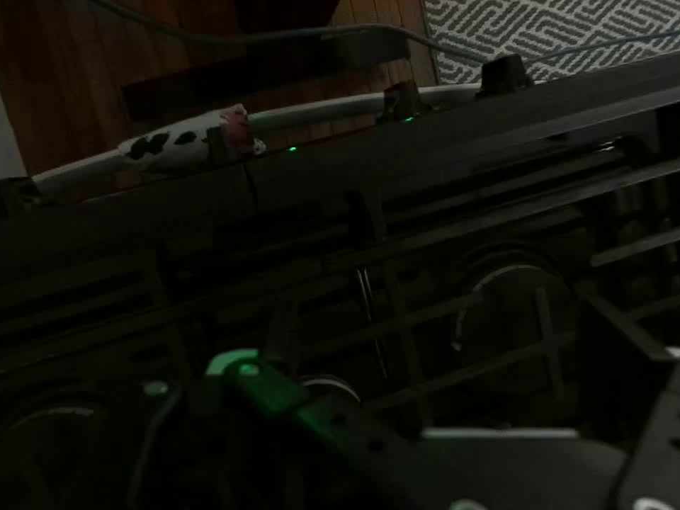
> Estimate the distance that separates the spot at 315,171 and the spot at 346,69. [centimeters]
101.7 centimeters.
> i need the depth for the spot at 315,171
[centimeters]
33.2 centimeters.
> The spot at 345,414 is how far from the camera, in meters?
0.093 meters.
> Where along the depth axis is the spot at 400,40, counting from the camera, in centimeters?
129.5 centimeters.
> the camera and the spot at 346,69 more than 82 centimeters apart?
Yes.
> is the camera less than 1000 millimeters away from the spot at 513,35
No.
